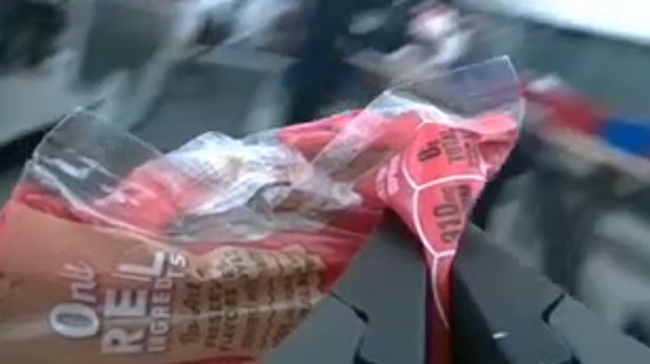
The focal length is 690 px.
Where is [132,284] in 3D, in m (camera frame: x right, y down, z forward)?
(-0.031, 0.016, 0.113)

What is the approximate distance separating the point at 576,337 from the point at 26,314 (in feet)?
0.284

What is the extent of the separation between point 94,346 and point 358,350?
0.063m

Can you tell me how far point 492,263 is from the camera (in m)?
0.085

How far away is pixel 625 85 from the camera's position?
353.4 cm

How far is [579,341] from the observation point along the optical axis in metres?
0.065

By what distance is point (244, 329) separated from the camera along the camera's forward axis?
0.112m

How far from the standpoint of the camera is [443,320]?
0.287 feet

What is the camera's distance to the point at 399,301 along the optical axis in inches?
2.96

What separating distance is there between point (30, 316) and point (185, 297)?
0.025 metres

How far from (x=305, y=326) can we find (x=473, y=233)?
3.4cm

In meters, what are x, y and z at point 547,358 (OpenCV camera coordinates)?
(0.020, 0.016, 0.063)

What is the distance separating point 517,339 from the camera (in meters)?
0.067

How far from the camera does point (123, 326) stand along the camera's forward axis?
113 millimetres

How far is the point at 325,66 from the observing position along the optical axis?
0.660 metres

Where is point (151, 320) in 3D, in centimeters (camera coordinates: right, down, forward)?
(-2.7, 2.2, 11.2)
